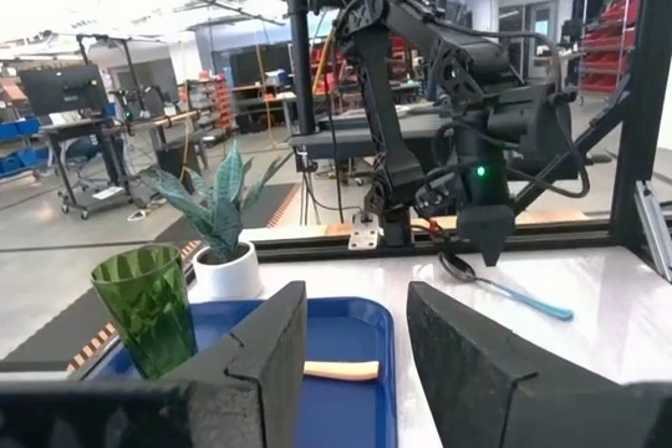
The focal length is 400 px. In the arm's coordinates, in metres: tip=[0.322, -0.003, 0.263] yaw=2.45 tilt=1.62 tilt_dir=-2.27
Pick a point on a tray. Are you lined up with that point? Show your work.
Tray: at (346, 412)
Going straight down, the gripper lands: below the image
Error right in the image ≈ -0.010 m
Error up in the image ≈ 0.225 m
Image right, in the arm's axes = (cos(yaw), sin(yaw)) = (cos(2.45), sin(2.45)) = (-0.770, 0.638)
Image up, in the arm's axes = (-sin(yaw), cos(yaw)) = (-0.638, -0.770)
Move = error right × image right + error up × image up = -0.010 × (-0.770, 0.638) + 0.225 × (-0.638, -0.770) = (-0.136, -0.180) m
Target = tip + move = (0.322, -0.003) + (-0.136, -0.180) = (0.186, -0.183) m
Length of the move = √((-0.136)² + (-0.180)²) = 0.226 m
Lined up (within 0.02 m)? 0.226 ≥ 0.02, so no
